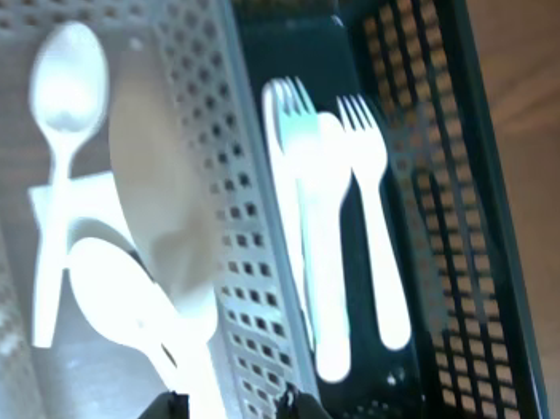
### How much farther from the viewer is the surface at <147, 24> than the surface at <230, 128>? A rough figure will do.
roughly 6 cm

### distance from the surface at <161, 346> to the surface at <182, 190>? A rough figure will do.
roughly 9 cm

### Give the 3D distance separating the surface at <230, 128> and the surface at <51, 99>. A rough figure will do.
roughly 11 cm

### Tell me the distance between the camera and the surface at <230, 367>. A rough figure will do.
roughly 30 cm

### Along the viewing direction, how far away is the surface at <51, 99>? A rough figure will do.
roughly 27 cm

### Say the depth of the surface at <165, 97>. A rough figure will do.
roughly 29 cm

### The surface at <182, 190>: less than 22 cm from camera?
no

